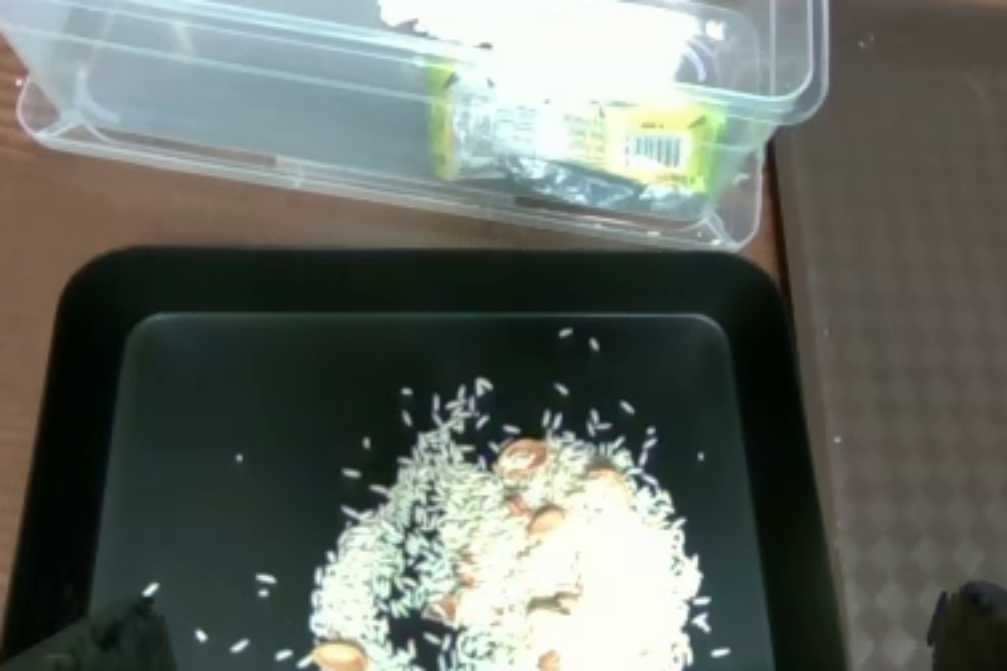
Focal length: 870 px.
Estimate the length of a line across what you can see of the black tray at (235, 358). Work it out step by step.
Actual size ~ 28.2 cm
Edge pixels: (22, 525), (821, 525)
Size in pixels = 821 - 22 = 799 px
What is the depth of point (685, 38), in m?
0.430
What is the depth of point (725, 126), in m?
0.311
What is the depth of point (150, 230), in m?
0.366
